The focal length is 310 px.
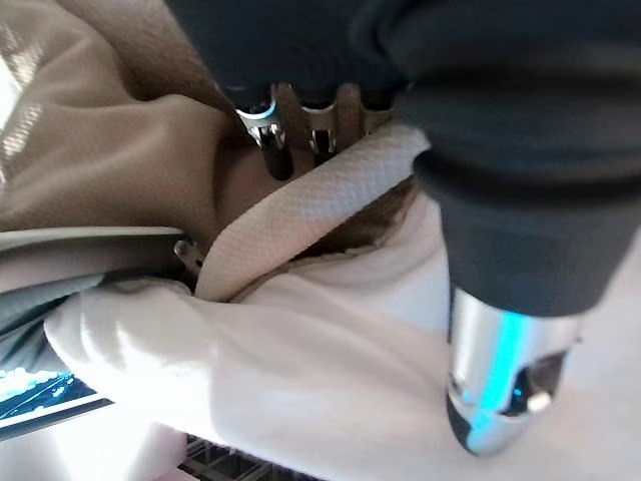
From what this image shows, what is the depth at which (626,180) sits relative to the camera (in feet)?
0.223

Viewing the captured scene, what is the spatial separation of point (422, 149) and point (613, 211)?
2.83 inches

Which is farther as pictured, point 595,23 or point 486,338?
point 486,338

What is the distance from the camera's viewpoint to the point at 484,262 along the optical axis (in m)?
0.077

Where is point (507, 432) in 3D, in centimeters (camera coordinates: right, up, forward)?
(6.3, -6.1, 11.0)

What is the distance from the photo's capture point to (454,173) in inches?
2.77

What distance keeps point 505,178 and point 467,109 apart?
0.052 feet

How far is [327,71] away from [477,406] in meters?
0.110

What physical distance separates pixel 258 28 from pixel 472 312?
0.295 ft

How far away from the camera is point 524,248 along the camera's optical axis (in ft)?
0.227

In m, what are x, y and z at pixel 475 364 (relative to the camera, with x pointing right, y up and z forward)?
(0.044, -0.032, 0.094)

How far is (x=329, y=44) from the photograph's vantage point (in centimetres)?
7.4

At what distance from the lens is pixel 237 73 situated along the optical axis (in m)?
0.088

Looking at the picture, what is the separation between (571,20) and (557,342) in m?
0.074

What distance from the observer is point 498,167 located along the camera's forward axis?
64 millimetres

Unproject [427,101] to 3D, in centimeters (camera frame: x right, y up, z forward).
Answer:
(2.1, 3.3, 6.6)

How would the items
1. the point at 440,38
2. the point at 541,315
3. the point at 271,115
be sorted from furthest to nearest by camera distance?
the point at 271,115 → the point at 541,315 → the point at 440,38

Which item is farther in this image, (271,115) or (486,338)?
(271,115)

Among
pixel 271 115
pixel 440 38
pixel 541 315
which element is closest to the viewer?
pixel 440 38

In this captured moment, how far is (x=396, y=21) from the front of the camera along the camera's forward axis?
0.064m

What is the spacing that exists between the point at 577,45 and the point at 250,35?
0.070m

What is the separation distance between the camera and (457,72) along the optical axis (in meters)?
0.061
